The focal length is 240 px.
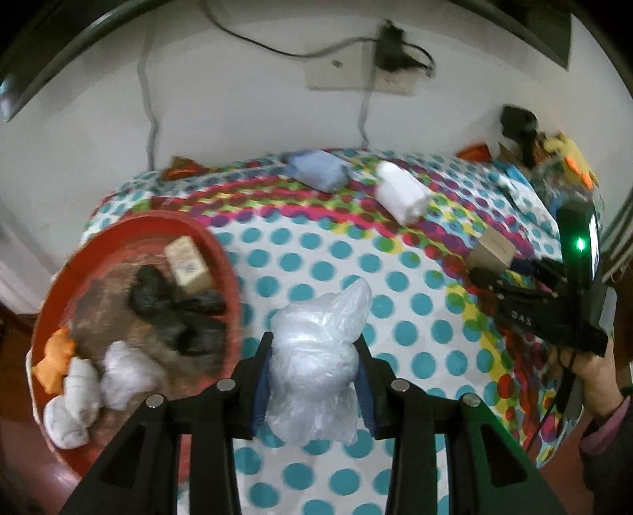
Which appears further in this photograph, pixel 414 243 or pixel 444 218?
pixel 444 218

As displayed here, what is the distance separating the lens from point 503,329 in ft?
0.64

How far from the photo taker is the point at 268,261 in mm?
251

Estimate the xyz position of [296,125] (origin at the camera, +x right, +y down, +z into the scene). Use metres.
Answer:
(-0.026, -0.236, 0.337)

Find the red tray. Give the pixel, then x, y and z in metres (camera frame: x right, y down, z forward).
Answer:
[225,261], at (-0.077, -0.011, 0.205)

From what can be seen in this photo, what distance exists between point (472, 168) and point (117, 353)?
0.60m

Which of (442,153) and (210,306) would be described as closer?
(210,306)

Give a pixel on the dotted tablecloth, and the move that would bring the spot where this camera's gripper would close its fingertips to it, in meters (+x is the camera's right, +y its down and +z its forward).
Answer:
(300,246), offset (-0.013, -0.065, 0.131)

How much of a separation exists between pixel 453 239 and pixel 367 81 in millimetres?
262

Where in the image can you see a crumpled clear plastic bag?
(316, 364)

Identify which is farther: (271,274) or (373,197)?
(373,197)

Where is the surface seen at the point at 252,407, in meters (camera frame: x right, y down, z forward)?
(-0.019, 0.042, 0.067)

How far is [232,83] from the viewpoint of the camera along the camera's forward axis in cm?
26.0

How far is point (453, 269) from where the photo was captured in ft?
0.79

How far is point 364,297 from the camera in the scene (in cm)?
10.8

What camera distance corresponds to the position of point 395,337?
0.664ft

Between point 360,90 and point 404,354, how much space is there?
36.2 centimetres

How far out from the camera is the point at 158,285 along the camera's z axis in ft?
0.65

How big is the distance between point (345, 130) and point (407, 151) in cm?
12.8

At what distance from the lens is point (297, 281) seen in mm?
237
